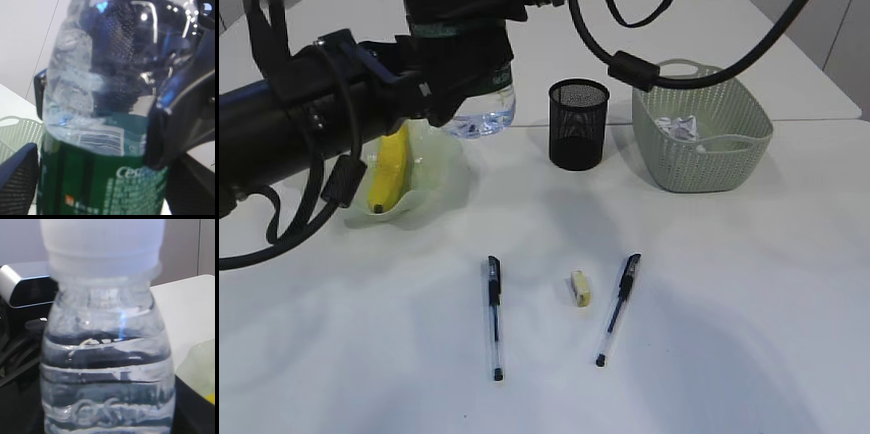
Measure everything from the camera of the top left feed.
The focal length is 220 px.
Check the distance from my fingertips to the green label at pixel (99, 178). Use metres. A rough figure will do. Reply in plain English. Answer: The green label at pixel (99, 178) lies roughly 0.04 metres from the fingertips.
